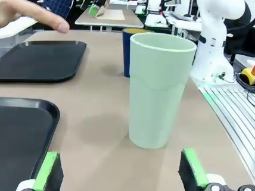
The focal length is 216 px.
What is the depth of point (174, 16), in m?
2.200
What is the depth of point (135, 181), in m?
0.264
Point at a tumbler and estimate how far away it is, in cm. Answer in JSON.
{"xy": [160, 90], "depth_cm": 26.5}
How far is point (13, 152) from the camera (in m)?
0.281
